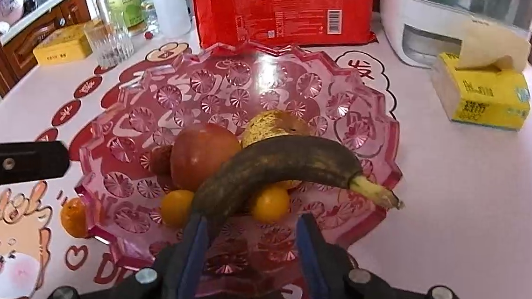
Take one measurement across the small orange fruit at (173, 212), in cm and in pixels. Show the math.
Real size ~ 3.0 cm
Edge pixels: (171, 226), (179, 189)
Size in pixels = sqrt((179 - 171)**2 + (226 - 189)**2) = 38 px
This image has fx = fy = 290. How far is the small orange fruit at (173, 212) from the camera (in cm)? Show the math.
Distance from the camera = focal length * real size / size in pixels = 290 * 3.0 / 38 = 22.9 cm
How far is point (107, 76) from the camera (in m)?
0.45
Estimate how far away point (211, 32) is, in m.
0.42
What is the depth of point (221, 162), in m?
0.22
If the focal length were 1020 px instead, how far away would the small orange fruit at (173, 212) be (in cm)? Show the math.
Distance from the camera = focal length * real size / size in pixels = 1020 * 3.0 / 38 = 80.5 cm
